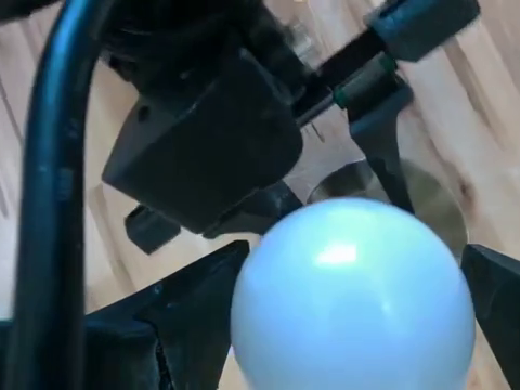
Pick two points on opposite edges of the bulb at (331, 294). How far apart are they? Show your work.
Actual size ≈ 6.0 cm
Opposite edges: (234, 294), (469, 294)
Size in pixels = 469 − 234 = 235 px
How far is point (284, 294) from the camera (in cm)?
8.3
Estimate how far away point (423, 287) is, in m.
0.08
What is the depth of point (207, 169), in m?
0.10
